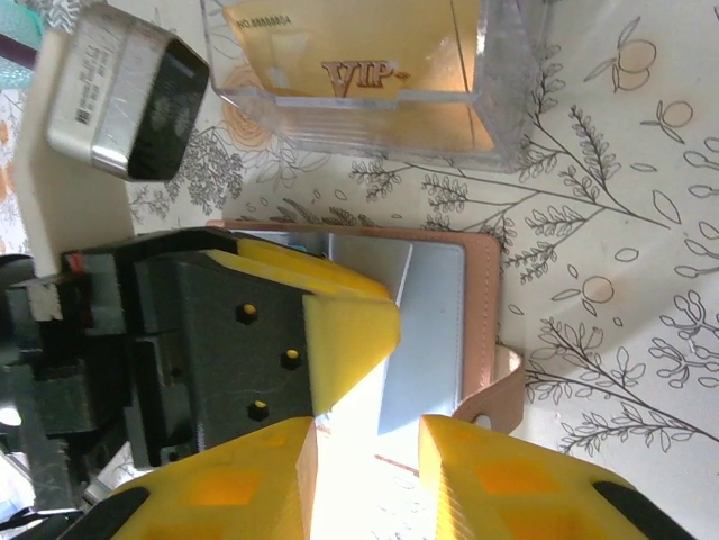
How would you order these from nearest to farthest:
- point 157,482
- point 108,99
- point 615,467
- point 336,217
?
point 157,482 → point 108,99 → point 615,467 → point 336,217

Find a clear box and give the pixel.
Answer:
[382,146]

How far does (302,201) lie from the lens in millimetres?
205

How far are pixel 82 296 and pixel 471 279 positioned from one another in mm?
123

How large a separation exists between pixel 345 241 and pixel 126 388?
102 mm

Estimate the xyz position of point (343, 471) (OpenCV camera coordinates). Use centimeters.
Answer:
(-1.0, 10.2, 22.1)

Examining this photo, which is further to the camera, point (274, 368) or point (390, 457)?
point (390, 457)

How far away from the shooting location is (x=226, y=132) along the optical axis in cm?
22.6

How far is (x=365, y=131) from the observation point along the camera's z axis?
155 millimetres

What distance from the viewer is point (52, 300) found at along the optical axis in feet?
0.35

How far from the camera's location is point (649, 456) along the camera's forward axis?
5.54 inches

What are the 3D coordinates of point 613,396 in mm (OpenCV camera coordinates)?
(83, 42, 144)

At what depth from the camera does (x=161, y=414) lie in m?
0.13

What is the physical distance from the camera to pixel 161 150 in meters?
0.13

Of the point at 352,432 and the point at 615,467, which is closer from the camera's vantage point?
the point at 615,467

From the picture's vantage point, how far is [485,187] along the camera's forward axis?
0.16m

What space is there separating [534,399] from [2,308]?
0.17m

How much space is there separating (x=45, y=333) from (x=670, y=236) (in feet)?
0.57
